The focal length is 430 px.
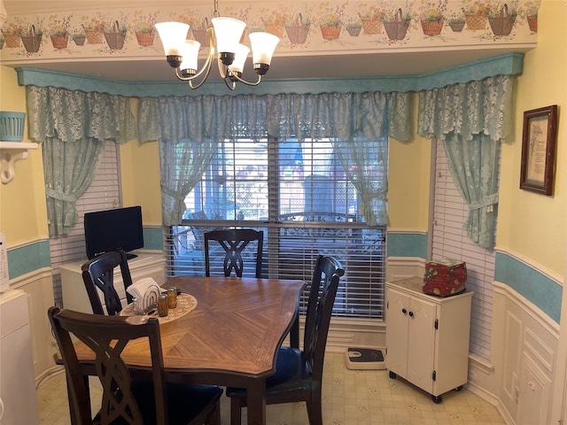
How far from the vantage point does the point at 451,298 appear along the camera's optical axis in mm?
2896

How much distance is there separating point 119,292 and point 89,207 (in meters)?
0.84

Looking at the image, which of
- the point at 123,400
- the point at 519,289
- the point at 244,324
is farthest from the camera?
the point at 519,289

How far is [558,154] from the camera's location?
2.21 m

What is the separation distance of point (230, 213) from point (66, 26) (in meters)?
1.82

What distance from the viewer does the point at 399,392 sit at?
306 cm

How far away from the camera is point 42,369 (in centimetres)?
319

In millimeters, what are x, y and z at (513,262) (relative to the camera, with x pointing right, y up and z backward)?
(1437, -313, -2680)

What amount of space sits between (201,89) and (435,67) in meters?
1.81

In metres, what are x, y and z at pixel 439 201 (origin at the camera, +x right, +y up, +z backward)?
(1.22, 0.09, -3.34)

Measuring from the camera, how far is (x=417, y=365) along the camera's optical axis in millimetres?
3002

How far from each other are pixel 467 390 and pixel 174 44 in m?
2.97

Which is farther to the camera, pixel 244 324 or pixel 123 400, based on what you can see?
pixel 244 324

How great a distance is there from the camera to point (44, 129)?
3115 millimetres

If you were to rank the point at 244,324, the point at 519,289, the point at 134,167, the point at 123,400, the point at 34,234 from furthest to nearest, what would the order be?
the point at 134,167
the point at 34,234
the point at 519,289
the point at 244,324
the point at 123,400

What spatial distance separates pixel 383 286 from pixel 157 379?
241 cm

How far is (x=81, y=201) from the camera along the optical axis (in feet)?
11.4

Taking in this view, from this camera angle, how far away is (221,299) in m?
2.52

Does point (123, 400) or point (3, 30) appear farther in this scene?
point (3, 30)

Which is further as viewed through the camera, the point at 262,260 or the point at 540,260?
the point at 262,260

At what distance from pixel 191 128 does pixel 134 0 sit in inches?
43.5

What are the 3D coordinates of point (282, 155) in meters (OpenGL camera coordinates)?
(-0.01, 0.48, -3.62)

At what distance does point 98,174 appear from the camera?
3.58 meters
